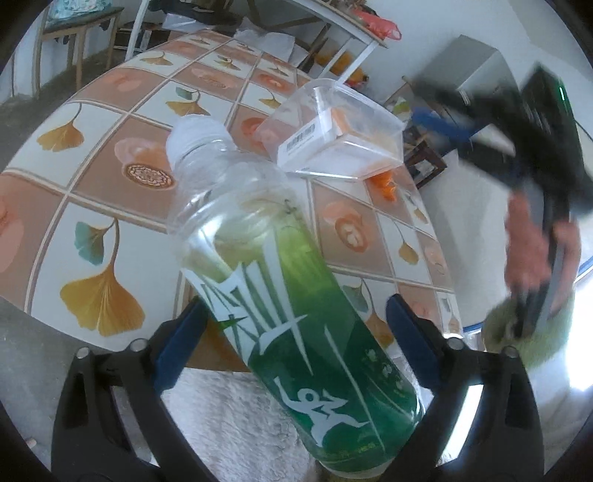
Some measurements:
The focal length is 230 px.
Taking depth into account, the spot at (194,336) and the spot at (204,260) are 4 centimetres apart.
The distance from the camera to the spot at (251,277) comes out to 9 centimetres.
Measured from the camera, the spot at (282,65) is 44 centimetres away.
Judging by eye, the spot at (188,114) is 18 centimetres from the camera.
